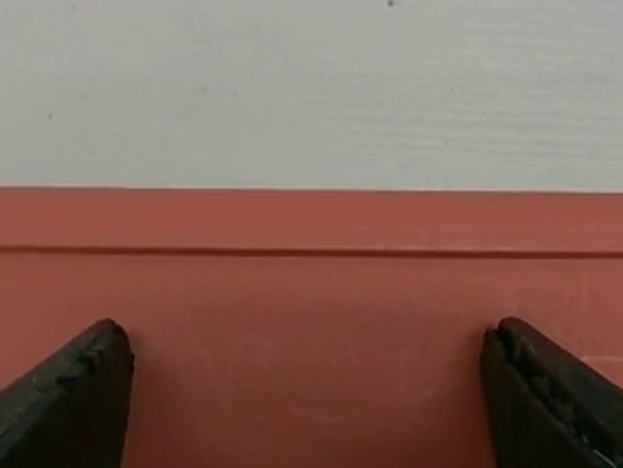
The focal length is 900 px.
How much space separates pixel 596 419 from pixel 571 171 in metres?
0.215

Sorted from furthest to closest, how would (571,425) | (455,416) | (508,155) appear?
(508,155) → (455,416) → (571,425)

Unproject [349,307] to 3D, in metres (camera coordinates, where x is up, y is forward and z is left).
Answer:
(-0.013, 0.153, -0.006)

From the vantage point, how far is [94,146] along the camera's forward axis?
321mm

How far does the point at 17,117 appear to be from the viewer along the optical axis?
1.073 ft

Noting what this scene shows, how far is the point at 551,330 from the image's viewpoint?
0.150m

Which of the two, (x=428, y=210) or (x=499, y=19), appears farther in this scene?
(x=499, y=19)

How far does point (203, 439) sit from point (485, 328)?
0.167ft

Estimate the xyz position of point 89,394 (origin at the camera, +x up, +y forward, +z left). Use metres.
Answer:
(-0.021, 0.120, 0.029)

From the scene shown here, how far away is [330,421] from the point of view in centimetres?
15.0

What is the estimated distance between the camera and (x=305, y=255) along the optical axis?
0.156 m

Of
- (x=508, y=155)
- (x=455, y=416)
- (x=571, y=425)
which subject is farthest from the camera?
(x=508, y=155)

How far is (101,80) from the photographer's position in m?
0.327

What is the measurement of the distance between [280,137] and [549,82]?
0.096m

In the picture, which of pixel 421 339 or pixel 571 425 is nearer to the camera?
pixel 571 425

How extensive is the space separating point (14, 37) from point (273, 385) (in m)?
0.234

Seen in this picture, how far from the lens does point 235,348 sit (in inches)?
6.05

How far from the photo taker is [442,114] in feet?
1.021

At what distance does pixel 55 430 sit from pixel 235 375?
0.168ft

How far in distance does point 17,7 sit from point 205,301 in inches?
8.93

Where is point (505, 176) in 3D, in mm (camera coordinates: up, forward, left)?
(20, 304, -66)

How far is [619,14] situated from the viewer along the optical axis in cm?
31.3
